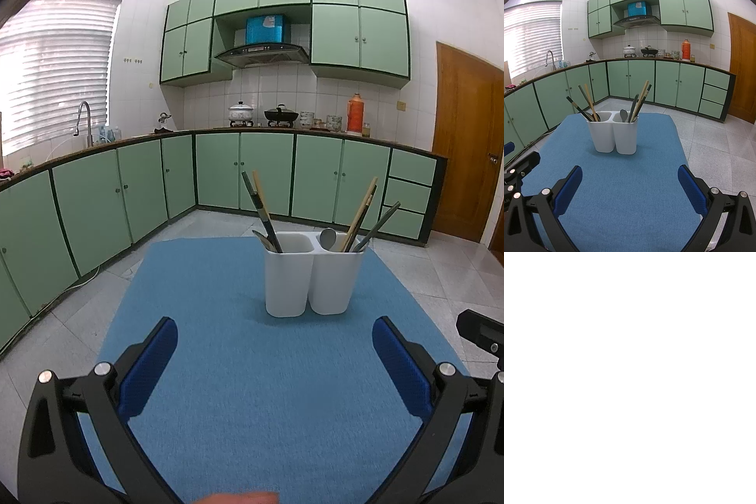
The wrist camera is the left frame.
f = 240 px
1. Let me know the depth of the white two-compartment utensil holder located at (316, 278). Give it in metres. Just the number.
0.351
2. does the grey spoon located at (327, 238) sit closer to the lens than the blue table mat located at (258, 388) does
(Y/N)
N
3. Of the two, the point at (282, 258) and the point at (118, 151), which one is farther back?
point at (118, 151)
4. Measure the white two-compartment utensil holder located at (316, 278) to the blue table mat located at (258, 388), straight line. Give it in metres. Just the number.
0.182
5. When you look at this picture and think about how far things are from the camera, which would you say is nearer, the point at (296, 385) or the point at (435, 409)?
point at (435, 409)
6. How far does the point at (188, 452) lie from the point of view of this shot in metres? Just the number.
0.189
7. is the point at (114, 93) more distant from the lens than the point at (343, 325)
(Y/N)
Y
